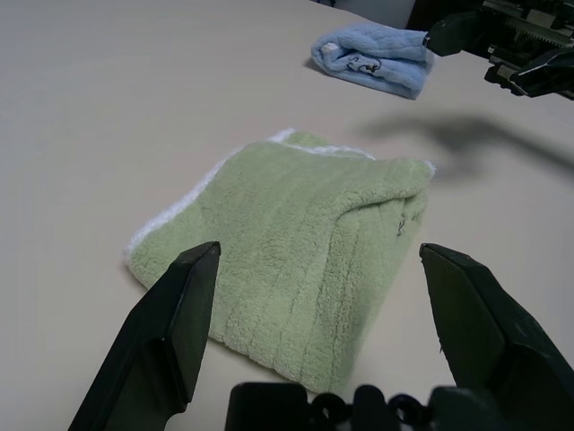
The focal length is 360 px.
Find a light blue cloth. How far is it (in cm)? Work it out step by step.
Pixel: (375, 56)
Edges: (320, 38), (430, 69)
Apparent size = √((430 - 320)² + (69 - 38)²) = 114 px
Real size ≈ 14.5 cm
Depth = focal length · real size / apparent size = 360 · 14.5 / 114 = 45.8 cm
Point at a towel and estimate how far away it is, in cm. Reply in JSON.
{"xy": [314, 220], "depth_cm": 18.7}
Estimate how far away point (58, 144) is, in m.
0.260
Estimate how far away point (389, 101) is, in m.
0.437
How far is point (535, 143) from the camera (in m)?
0.415
